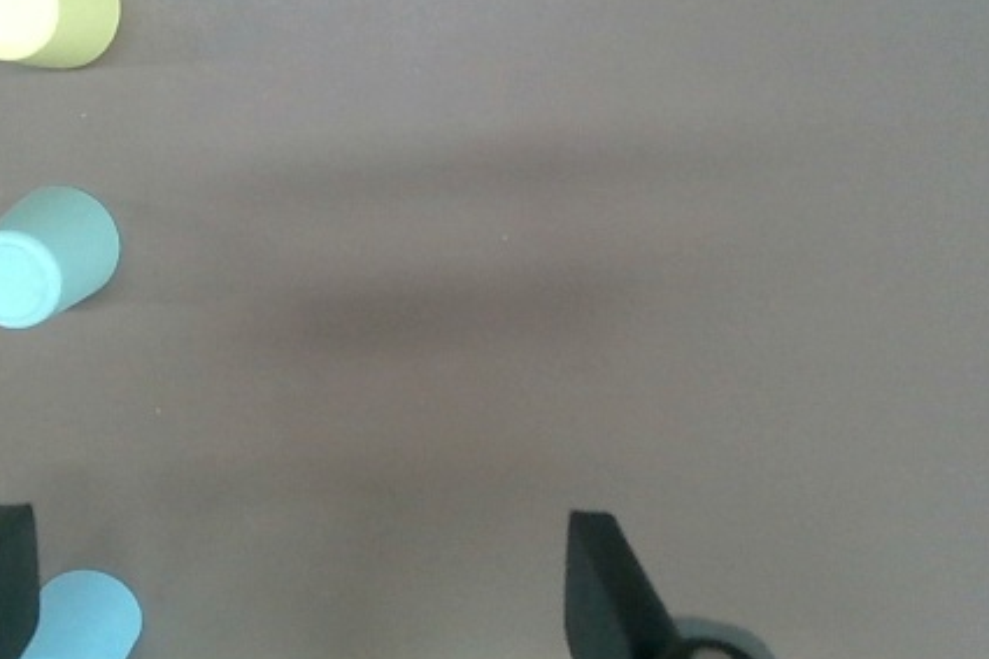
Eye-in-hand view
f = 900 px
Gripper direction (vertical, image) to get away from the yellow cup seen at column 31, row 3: down.
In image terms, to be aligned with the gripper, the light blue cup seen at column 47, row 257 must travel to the right.
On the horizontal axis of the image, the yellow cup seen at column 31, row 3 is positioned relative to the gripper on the left.
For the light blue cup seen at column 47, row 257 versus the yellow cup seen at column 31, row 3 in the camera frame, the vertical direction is down.
